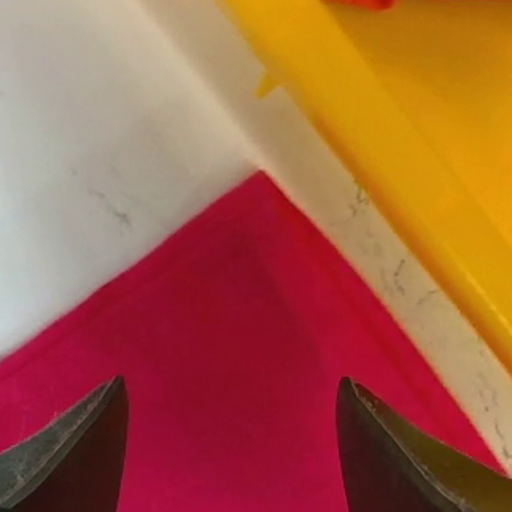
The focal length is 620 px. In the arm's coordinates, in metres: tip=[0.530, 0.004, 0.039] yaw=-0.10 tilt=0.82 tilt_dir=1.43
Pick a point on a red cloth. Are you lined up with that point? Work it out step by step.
Red cloth: pixel (234, 329)
Where the gripper would land if lowered vertically: (226, 383)
Gap right in the image ≈ 0.001 m
Gap up in the image ≈ 0.015 m
Image right, in the arm's axes = (cos(yaw), sin(yaw)) = (cos(-0.10), sin(-0.10)) = (0.995, -0.100)
Image up, in the arm's axes = (-sin(yaw), cos(yaw)) = (0.100, 0.995)
Move = gap right × image right + gap up × image up = 0.001 × (0.995, -0.100) + 0.015 × (0.100, 0.995) = (0.002, 0.015) m
New position = tip + move = (0.530, 0.004) + (0.002, 0.015) = (0.532, 0.019) m
Distance to move = √(0.002² + 0.015²) = 0.015 m
Lined up (within 0.02 m)? 0.015 < 0.02, so yes
